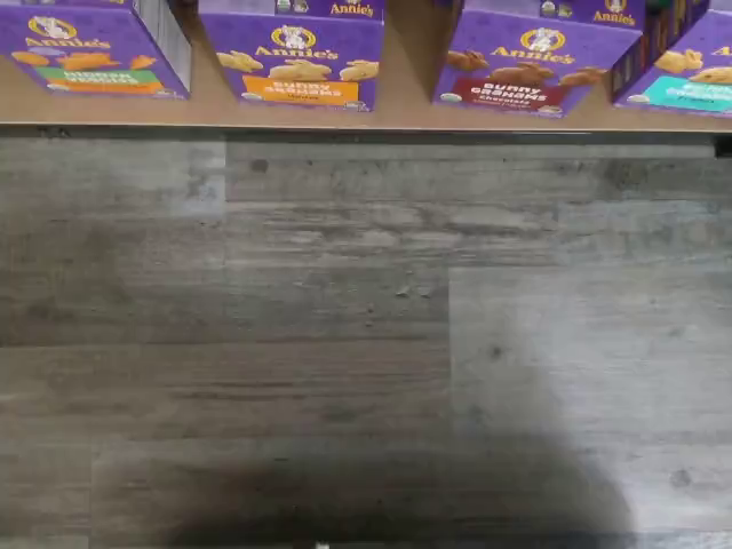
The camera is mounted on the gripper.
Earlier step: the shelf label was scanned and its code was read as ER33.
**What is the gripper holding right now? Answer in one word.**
Nothing

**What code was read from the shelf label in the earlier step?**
The shelf label's code was read as ER33.

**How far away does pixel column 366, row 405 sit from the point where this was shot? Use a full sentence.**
The distance between the camera and pixel column 366, row 405 comes out to 75.1 centimeters.

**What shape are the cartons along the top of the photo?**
They are rectangular boxes.

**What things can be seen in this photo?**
There are purple Annie's snack boxes on a tan shelf, above a grey wood-look surface with a dark shadow on it.

